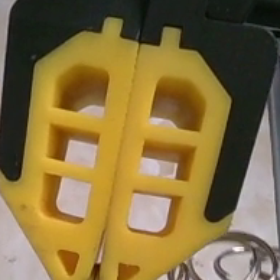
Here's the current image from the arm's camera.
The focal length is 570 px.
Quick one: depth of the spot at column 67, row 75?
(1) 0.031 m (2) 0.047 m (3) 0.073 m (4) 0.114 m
(4)
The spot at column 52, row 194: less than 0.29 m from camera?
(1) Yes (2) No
(1)
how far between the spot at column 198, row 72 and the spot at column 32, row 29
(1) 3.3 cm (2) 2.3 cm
(1)
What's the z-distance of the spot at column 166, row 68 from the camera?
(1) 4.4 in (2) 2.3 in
(1)
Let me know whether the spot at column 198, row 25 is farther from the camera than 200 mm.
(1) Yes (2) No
(2)
